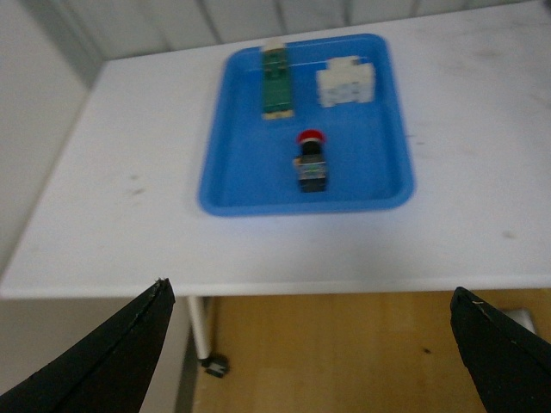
### Are the camera and the floor located at x=344, y=345 separated by more than 300 centimeters? (Y/N)
N

### Are the camera and pixel x=306, y=398 separated by more than 60 centimeters? (Y/N)
Y

### Are the camera and pixel x=471, y=345 separated by more than 7 centimeters? (Y/N)
Y

### Are the camera and pixel x=306, y=125 separated by more than 72 centimeters? (Y/N)
N

### Are the camera and pixel x=143, y=246 separated by more than 20 centimeters? (Y/N)
Y

